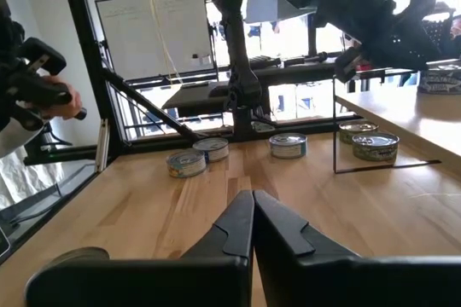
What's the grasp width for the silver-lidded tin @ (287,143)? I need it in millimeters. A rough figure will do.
80 millimeters
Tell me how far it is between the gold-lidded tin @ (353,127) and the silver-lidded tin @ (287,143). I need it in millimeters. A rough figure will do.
178 millimeters
